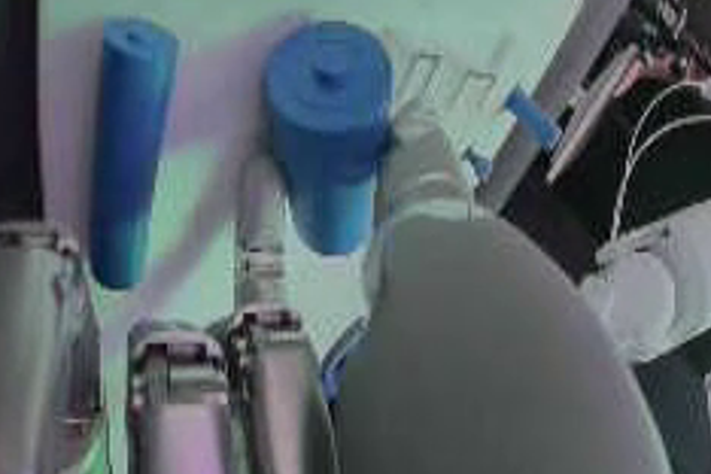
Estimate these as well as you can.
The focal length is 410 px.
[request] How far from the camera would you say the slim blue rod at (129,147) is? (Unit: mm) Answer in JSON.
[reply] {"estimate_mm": 74}
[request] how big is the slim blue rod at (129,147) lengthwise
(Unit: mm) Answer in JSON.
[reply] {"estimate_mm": 51}
